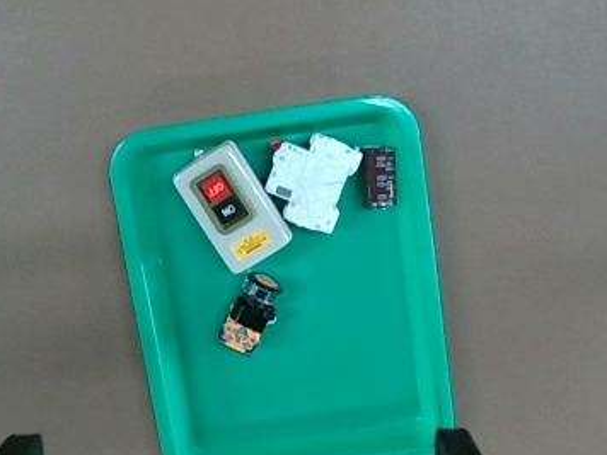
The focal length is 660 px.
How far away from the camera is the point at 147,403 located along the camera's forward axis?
0.622 meters

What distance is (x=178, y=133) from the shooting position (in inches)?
21.84

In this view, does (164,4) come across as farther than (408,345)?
No

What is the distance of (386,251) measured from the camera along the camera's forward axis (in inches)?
23.49

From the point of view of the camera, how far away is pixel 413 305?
605 mm

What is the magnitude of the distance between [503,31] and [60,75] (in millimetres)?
385

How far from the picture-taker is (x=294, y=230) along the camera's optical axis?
590mm

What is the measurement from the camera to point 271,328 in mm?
608

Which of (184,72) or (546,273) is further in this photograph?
(546,273)

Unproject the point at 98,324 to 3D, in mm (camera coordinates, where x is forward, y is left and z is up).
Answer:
(605, 189, -89)

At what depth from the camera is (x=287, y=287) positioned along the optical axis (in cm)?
60.1

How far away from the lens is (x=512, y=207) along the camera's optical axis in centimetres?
59.5

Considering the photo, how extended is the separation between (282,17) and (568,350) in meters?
0.400

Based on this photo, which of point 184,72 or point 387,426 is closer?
point 184,72

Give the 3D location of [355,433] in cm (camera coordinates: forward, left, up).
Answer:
(62.5, -4.8, -19.1)

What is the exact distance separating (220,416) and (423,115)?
33.3 cm

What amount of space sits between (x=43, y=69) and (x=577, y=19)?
0.463m

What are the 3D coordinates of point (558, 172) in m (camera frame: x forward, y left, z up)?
(0.590, -0.226, 0.049)

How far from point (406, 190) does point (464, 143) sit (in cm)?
6.7

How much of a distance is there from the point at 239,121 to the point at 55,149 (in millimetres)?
166

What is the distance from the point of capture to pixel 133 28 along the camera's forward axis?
0.554m
